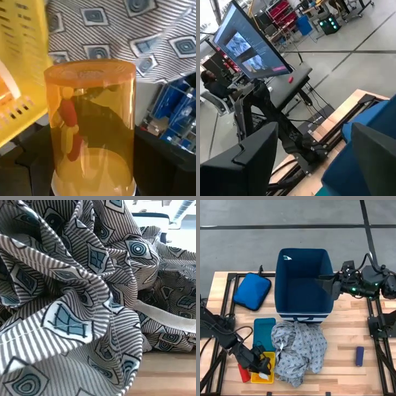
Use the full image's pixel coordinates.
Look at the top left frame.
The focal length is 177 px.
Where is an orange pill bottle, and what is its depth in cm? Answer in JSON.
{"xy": [90, 130], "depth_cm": 7.0}
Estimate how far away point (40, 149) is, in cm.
7.0
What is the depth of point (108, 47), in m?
0.111
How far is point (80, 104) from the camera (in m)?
0.068
